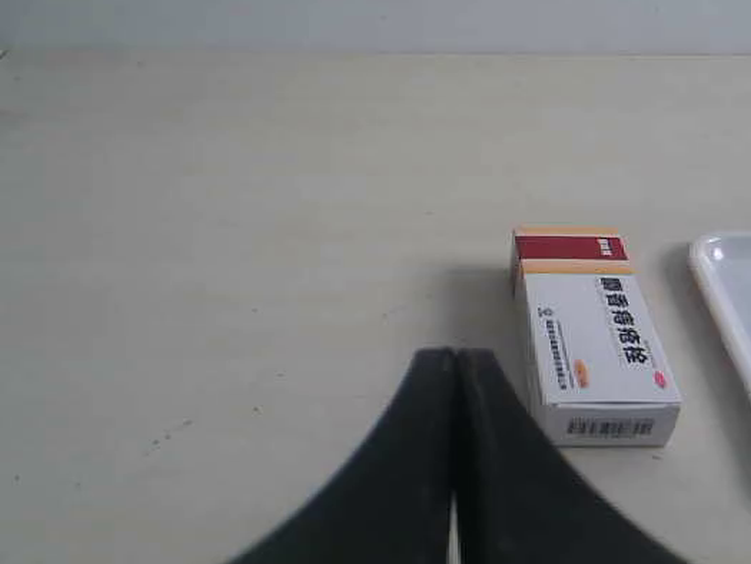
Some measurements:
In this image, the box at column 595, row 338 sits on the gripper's right.
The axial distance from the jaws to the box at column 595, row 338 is 18.7cm.
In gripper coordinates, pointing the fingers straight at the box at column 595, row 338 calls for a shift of 6.4cm right and 9.8cm down.
